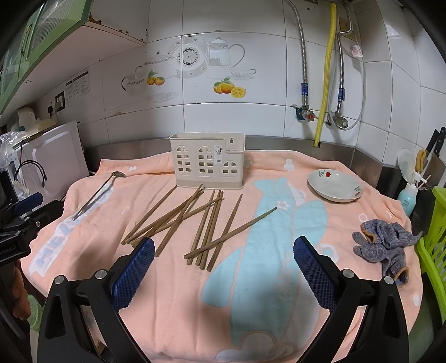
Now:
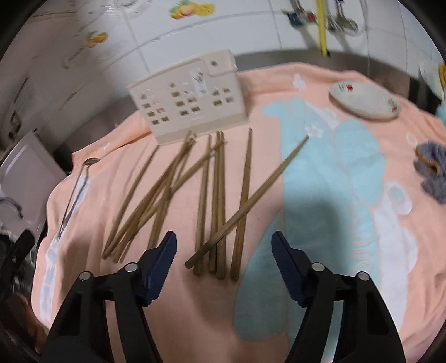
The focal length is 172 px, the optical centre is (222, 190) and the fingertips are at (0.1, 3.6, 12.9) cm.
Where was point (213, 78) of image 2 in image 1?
[227, 154]
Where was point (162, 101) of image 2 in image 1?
[190, 157]
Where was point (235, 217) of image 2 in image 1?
[216, 241]
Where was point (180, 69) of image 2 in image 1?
[208, 141]
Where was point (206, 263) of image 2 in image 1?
[195, 259]
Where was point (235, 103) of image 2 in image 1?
[236, 174]
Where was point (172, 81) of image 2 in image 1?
[201, 147]
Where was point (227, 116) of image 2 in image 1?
[228, 181]
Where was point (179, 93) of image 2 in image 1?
[203, 157]
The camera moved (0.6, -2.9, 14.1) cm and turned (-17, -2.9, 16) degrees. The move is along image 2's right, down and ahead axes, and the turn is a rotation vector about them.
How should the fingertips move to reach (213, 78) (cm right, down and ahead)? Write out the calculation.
In image 1: (227, 154)
Lens distortion: too large to triangulate
Estimated depth ≈ 23.2 cm
Right of the camera ≈ -1.4 cm
Down from the camera ≈ -17.7 cm
From the fingertips = (right, down, depth) - fingertips = (-1.4, -17.7, 23.2) - (0.1, 3.6, 12.9) = (-1.5, -21.3, 10.3) cm
Between the fingers? no
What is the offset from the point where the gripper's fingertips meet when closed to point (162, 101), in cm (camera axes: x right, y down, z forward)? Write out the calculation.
In image 1: (190, 157)
Lens distortion: too large to triangulate
Estimated depth ≈ 25.5 cm
Right of the camera ≈ -10.4 cm
Down from the camera ≈ -15.3 cm
From the fingertips = (right, down, depth) - fingertips = (-10.4, -15.3, 25.5) - (0.1, 3.6, 12.9) = (-10.5, -18.9, 12.6) cm
Between the fingers? no
